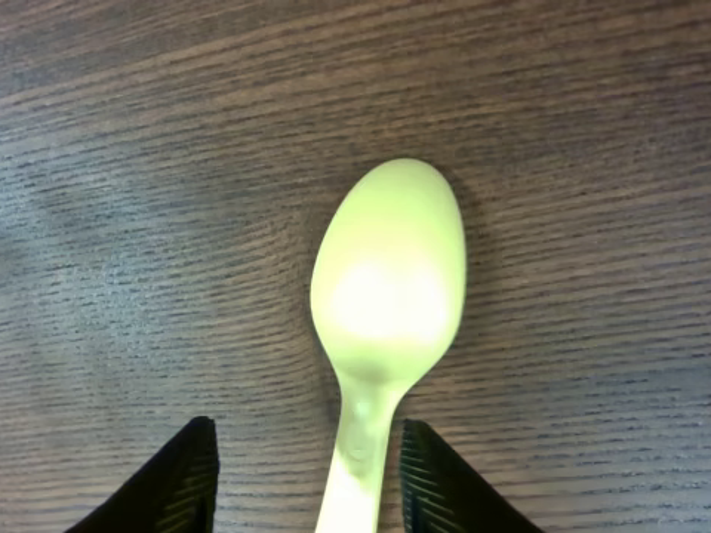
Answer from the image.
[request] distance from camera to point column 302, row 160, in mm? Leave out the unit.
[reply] 114
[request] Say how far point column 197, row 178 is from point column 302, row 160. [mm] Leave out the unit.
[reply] 27
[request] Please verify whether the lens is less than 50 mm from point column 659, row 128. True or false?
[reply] False.
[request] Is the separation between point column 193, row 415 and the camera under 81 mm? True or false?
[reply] False.
